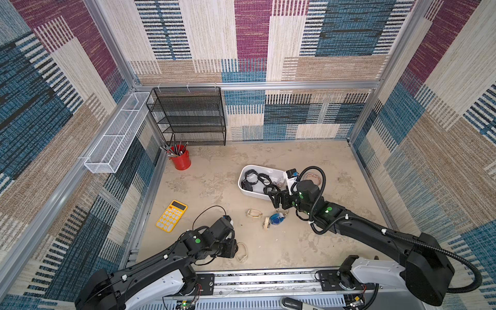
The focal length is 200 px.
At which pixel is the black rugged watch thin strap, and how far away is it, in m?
(251, 176), 1.069 m
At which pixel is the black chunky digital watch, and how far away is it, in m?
(246, 185), 0.962 m
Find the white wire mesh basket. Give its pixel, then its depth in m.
(136, 108), 0.916 m
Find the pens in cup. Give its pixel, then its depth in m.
(174, 151), 1.067 m
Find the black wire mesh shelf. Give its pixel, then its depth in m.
(191, 115), 1.121 m
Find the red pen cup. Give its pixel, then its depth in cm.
(183, 162), 110.3 cm
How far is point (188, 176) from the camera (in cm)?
108.9
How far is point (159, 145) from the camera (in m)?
1.22
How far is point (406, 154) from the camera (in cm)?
83.4
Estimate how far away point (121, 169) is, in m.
0.87
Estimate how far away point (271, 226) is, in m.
0.90
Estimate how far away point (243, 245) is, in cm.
82.7
